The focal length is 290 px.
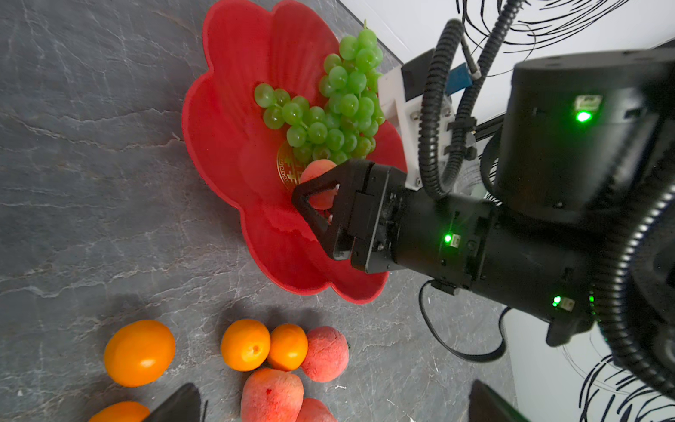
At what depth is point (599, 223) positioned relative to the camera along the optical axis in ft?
0.40

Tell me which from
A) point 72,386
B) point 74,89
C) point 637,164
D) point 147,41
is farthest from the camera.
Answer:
point 147,41

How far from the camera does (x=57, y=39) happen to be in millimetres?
177

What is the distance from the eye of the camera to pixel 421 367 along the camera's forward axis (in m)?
0.37

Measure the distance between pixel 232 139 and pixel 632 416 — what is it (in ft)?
2.66

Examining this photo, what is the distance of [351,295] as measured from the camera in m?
0.23

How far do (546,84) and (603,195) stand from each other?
0.05 metres

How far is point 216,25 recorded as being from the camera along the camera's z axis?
0.665ft

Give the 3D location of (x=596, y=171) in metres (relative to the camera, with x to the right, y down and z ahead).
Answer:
(0.101, -0.014, 0.114)

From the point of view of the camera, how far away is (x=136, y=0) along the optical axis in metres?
0.22

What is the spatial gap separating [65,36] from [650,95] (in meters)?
0.29

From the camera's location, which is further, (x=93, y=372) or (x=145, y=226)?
(x=145, y=226)

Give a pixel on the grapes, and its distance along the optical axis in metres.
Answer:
(345,103), 0.273 metres

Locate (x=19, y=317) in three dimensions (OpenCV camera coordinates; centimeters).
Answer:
(-15.6, 4.9, 13.8)

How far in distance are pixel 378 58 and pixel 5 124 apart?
0.27m

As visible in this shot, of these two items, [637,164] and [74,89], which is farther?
[74,89]

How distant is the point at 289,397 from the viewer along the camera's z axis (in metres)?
0.19

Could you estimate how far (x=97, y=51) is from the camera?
0.19 metres
